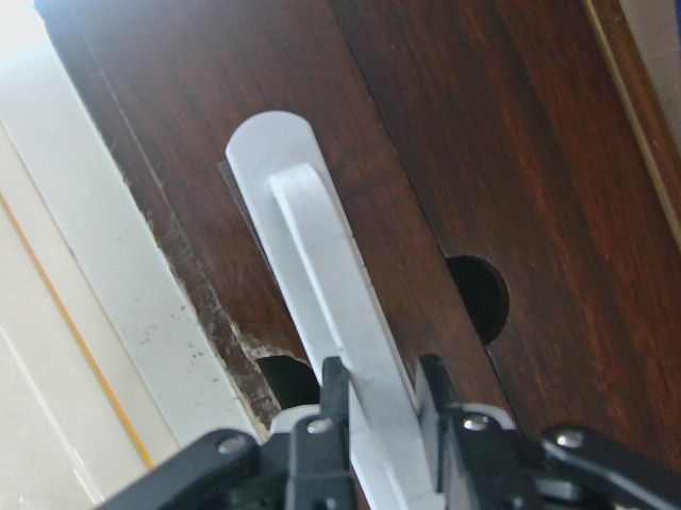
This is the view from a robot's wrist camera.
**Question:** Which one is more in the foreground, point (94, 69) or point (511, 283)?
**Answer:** point (94, 69)

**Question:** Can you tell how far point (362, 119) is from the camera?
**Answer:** 18.6cm

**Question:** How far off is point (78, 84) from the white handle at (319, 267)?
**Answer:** 10.7cm

